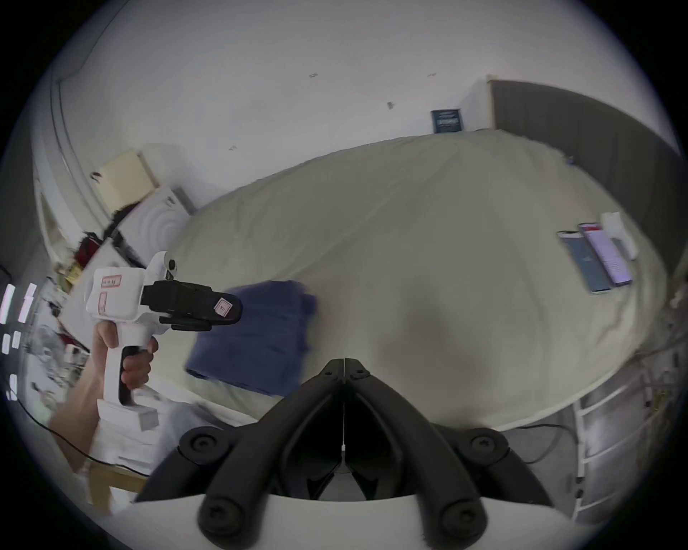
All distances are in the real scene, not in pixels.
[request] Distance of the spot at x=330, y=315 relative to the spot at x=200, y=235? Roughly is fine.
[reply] ~82 centimetres
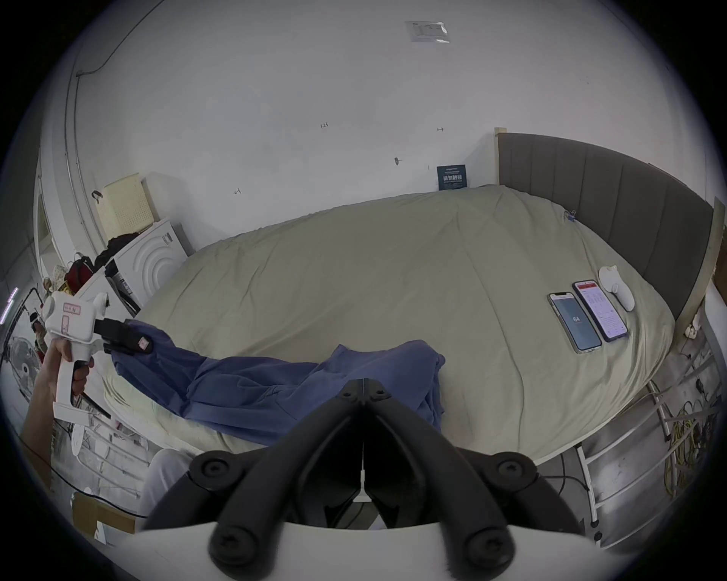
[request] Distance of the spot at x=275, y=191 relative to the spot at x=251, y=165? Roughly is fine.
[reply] ~23 centimetres
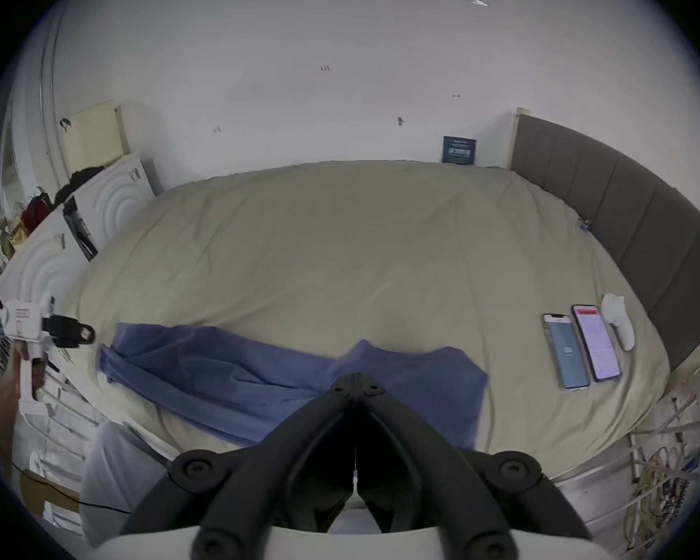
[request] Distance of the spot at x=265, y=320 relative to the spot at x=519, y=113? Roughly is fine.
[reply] ~134 centimetres
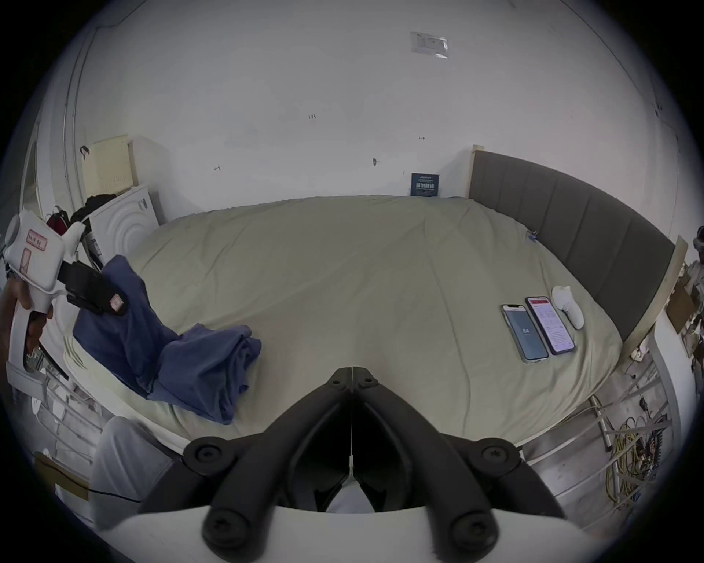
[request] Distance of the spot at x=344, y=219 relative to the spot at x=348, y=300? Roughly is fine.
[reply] ~45 centimetres
